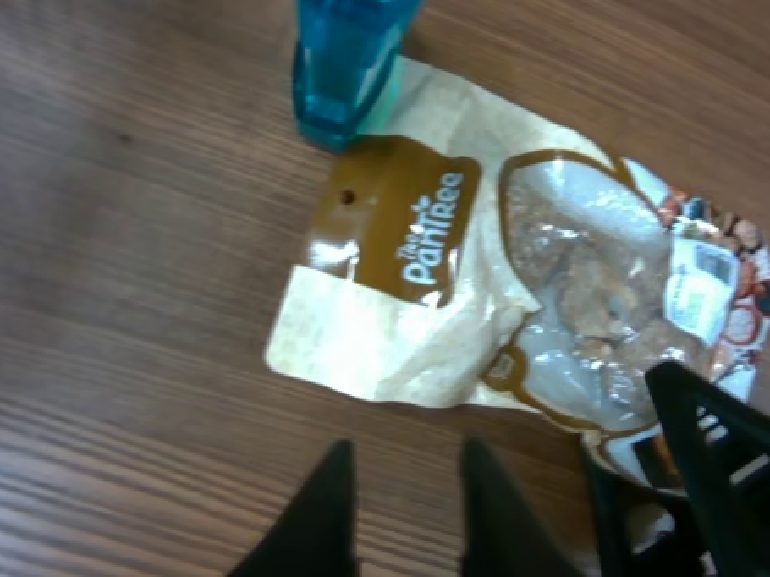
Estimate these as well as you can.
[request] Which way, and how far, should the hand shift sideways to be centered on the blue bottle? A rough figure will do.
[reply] 1 centimetre to the left
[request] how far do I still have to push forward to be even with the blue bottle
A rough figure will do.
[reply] roughly 8 centimetres
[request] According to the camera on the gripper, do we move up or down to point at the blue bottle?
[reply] up
